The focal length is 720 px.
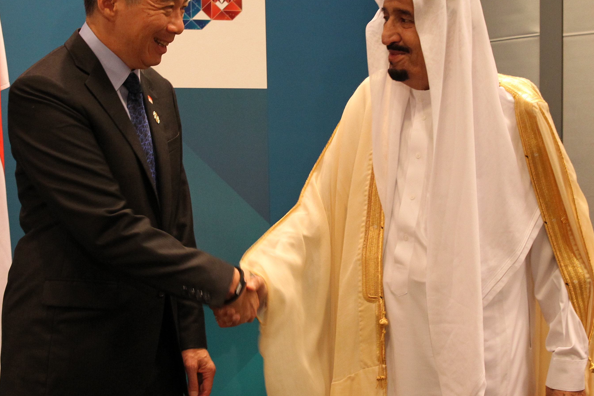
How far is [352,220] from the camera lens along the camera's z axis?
1.98 m

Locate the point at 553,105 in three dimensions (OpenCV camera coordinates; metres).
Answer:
(1.21, -0.44, 3.37)

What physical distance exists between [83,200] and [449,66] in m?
0.96

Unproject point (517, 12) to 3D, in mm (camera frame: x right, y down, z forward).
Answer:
(1086, -912, 3484)

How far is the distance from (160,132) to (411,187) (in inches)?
27.6

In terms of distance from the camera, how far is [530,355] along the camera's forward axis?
1962mm

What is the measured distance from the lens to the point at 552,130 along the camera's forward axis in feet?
6.06

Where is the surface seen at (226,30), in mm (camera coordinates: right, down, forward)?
(-298, -706, 3003)

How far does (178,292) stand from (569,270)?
0.98 m

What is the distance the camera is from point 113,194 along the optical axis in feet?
5.83

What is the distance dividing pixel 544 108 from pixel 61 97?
1.21 meters

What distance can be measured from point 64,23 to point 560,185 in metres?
1.95

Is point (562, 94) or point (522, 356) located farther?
point (562, 94)

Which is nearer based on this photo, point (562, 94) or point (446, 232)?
point (446, 232)

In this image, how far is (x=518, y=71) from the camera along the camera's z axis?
3524 millimetres

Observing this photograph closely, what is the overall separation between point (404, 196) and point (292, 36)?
1.45 metres

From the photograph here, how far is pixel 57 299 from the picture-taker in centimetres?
179

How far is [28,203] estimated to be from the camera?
185 cm

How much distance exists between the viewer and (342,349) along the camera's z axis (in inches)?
76.9

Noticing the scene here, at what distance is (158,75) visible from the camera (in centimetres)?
216
